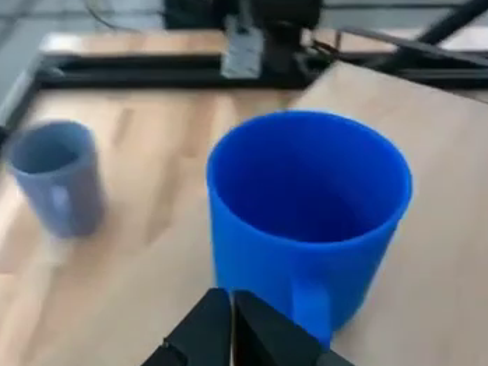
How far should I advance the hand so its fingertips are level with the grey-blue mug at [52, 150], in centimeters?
Around 38.2 cm forward.
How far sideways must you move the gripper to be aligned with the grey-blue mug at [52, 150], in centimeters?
About 15.5 cm left.
